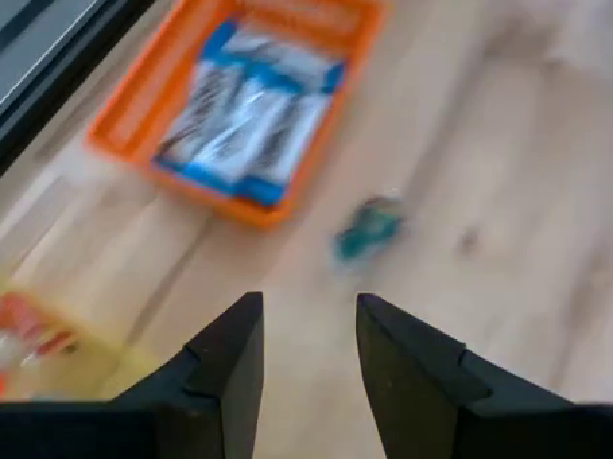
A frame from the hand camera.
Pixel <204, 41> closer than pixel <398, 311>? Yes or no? No.
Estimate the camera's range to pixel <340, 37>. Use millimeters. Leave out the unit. 274
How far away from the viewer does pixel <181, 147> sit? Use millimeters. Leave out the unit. 254
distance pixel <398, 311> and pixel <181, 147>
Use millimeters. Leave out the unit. 196
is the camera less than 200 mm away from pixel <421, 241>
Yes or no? No.
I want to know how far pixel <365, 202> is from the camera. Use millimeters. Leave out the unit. 270
